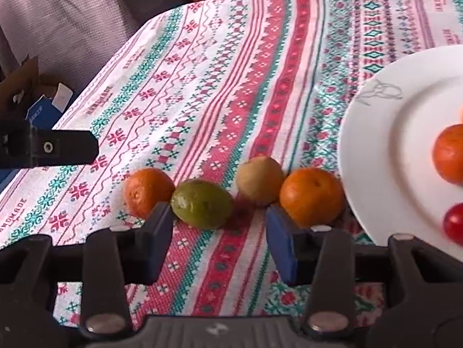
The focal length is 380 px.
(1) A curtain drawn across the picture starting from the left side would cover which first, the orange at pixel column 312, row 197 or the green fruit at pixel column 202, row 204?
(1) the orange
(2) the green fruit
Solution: (2) the green fruit
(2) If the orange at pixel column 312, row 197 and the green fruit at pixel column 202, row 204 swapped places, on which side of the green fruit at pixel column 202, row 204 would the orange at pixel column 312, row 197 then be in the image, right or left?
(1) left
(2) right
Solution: (1) left
